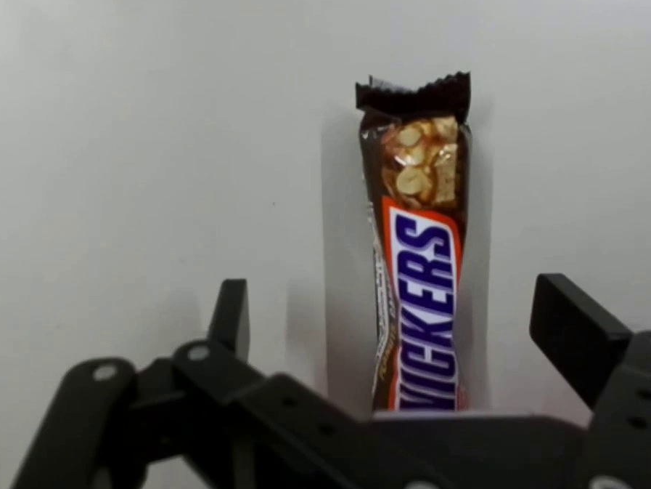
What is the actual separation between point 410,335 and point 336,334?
3.6cm

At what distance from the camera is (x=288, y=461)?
0.08 metres

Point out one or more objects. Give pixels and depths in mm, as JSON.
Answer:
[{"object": "bar", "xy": [420, 272], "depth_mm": 154}]

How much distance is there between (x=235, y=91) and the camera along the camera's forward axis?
16.6 centimetres

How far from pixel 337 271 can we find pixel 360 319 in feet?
0.06

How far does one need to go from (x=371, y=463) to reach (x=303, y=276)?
4.27 inches

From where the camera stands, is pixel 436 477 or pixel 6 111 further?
pixel 6 111

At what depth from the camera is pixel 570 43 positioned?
0.556 ft

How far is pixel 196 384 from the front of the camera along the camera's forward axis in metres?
0.10

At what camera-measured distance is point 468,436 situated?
9.1cm

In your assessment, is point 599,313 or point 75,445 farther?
point 599,313

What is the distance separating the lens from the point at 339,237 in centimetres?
17.9

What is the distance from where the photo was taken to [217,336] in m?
0.12

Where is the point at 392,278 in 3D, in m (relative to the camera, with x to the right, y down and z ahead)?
(0.019, 0.010, 0.158)

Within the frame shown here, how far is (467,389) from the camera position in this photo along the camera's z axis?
19.5 centimetres

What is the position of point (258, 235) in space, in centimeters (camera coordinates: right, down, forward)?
(-2.3, -0.3, 17.7)

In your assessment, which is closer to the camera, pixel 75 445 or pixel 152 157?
pixel 75 445

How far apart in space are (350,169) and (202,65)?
5.7 centimetres
